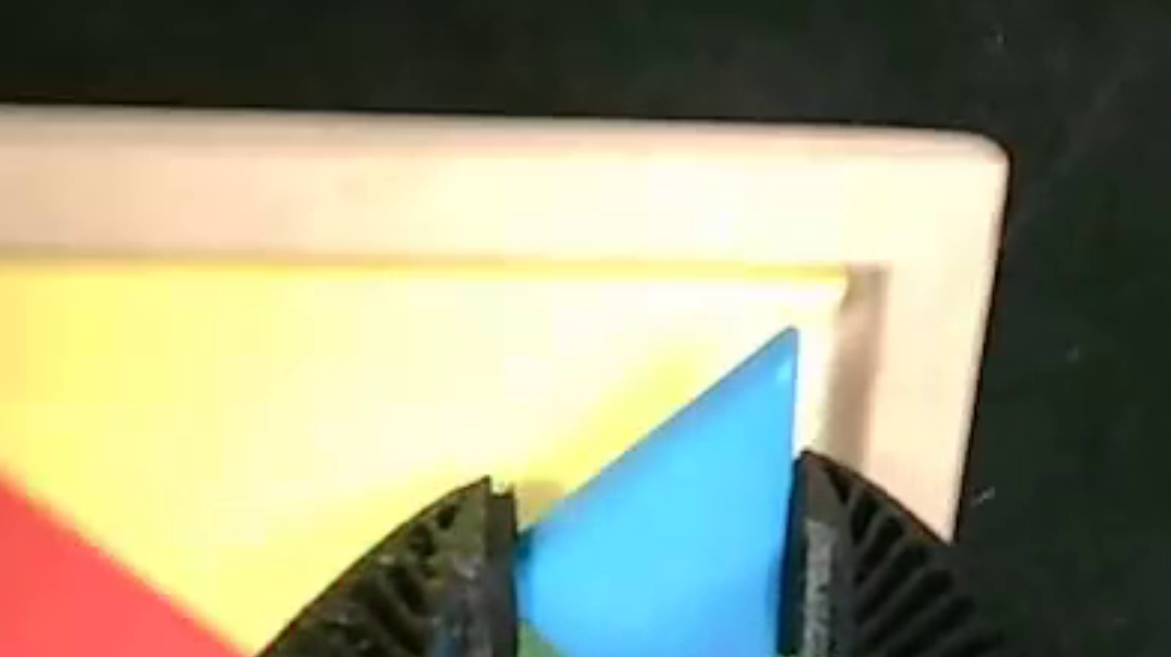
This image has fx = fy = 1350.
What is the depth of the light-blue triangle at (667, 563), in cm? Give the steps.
True size ≈ 2.5 cm
Endpoints: (522, 551), (781, 573)
Size in pixels = √((781 - 522)² + (573 - 551)²) = 260 px
Depth = focal length × true size / size in pixels = 1350 × 2.5 / 260 = 13.0 cm
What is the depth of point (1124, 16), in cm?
13.6
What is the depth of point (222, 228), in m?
0.126
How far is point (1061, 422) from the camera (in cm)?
15.3
